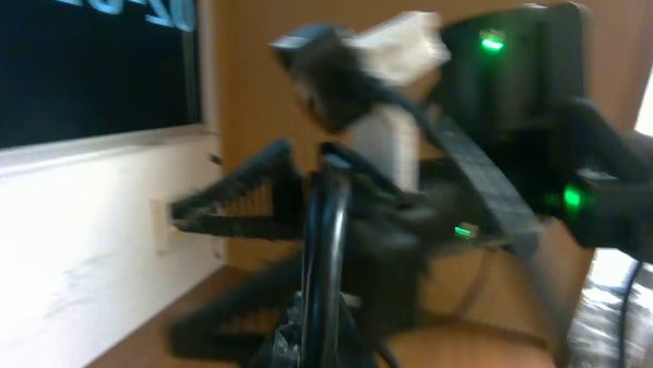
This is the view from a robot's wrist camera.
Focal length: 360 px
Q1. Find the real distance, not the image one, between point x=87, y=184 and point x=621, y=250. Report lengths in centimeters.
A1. It comes to 69.4 centimeters.

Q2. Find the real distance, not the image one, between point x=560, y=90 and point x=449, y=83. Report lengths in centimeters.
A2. It comes to 5.4 centimeters.

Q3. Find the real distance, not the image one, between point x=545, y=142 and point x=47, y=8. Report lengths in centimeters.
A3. It comes to 70.8 centimeters.

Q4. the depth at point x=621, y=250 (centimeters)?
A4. Looks like 16.5 centimeters.

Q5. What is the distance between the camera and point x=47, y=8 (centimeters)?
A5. About 54.8 centimeters from the camera.

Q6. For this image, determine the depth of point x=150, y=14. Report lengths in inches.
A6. It's 28.6 inches away.

